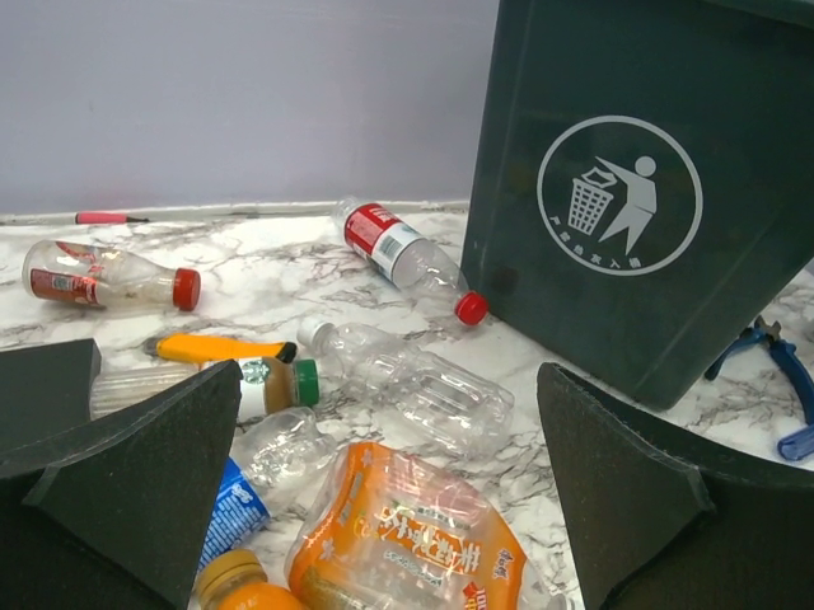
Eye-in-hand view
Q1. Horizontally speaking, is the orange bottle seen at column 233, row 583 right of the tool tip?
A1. no

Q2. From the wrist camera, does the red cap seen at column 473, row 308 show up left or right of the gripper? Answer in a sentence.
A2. Relative to the end effector, the red cap seen at column 473, row 308 falls on the right.

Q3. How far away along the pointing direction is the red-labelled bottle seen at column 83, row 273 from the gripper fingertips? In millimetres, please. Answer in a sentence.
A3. Ignoring sideways offset, the red-labelled bottle seen at column 83, row 273 is ahead of the fingertips along the gripper's pointing direction by 246 millimetres.

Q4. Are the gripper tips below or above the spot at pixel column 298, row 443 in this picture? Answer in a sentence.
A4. In the picture, the gripper tips are above the spot at pixel column 298, row 443.

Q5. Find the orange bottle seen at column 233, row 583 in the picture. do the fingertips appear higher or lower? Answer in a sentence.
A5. The fingertips are higher in the picture.

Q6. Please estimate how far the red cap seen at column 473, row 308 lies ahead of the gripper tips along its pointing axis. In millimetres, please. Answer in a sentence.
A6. The red cap seen at column 473, row 308 lies ahead of the gripper tips, along the gripper axis, by 248 millimetres.

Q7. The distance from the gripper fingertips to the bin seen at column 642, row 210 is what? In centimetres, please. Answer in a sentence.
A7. The gap from the gripper tips to the bin seen at column 642, row 210 is around 31.1 centimetres.

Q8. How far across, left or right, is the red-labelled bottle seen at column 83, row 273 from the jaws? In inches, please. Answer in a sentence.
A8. Seen from the wrist camera, the red-labelled bottle seen at column 83, row 273 is offset from the fingertips by 11.9 inches to the left.

